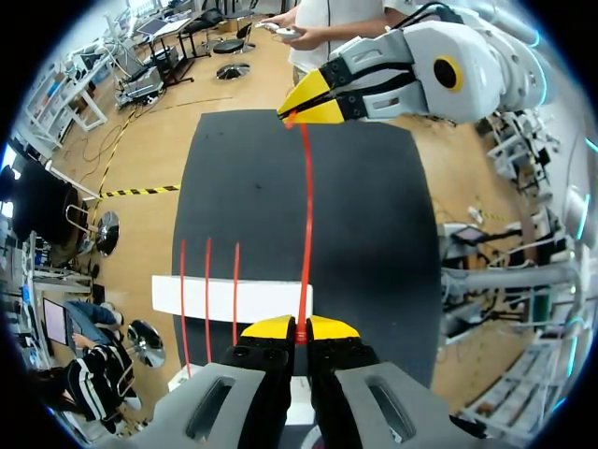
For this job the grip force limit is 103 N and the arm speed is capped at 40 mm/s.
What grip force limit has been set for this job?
The grip force limit is 103 N.
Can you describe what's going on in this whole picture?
Two robot grippers with yellow tips hold a long red strip over a dark work surface, while three more red strips lie across a white bar nearby. Around them is a busy room with a wooden-coloured floor, stools, desks and equipment. One person stands at the far side holding a device, and someone else is seated off to the left.
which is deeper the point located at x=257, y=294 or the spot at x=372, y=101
The point located at x=257, y=294.
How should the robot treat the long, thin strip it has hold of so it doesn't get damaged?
Grip it gently near the ends and keep it only lightly taut, so it doesn't tear, stretch or twist.
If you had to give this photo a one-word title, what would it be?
Teamwork
